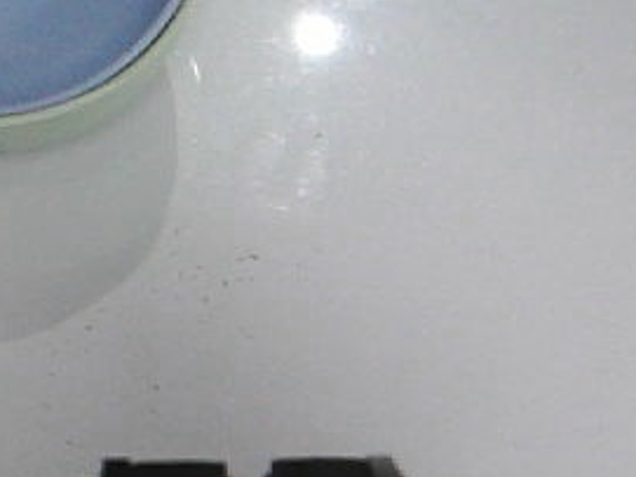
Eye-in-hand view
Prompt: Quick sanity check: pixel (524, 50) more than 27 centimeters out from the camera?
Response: Yes

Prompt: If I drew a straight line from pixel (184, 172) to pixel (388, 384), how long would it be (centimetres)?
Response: ~9.6 centimeters

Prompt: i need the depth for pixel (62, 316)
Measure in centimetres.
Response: ~35.7 centimeters

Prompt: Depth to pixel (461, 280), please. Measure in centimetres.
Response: ~37.9 centimeters

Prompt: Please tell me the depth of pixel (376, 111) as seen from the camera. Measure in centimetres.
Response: ~40.0 centimeters

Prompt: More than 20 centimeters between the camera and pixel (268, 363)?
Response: Yes

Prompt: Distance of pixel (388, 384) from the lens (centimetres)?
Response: ~36.3 centimeters

